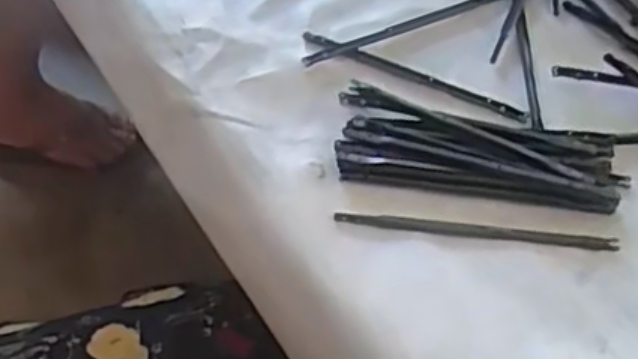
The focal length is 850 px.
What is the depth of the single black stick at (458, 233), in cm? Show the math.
Endpoints: (332, 217), (619, 245)
Physical size ≈ 14.2 cm
Size in the image = sqrt((619 - 332)^2 + (245 - 217)^2) = 288 px
Distance = focal length * physical size / size in the image = 850 * 14.2 / 288 = 41.9 cm
